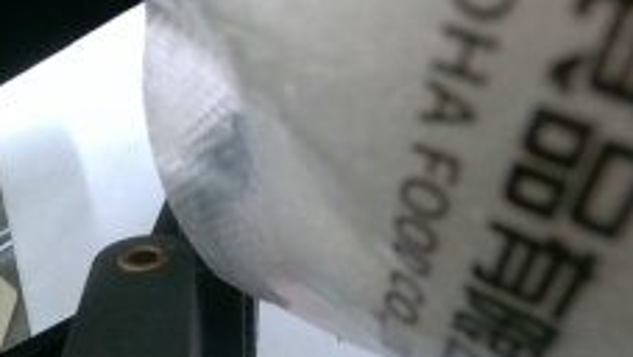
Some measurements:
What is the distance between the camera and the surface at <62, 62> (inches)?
I'd estimate 14.8 in.
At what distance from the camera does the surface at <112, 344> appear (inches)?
It's 2.8 in away.
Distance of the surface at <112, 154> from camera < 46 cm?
Yes.
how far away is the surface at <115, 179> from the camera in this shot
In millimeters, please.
Roughly 303 mm from the viewpoint.
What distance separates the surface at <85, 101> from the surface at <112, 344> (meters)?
0.304 m
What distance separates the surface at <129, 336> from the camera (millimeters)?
About 72 mm from the camera.
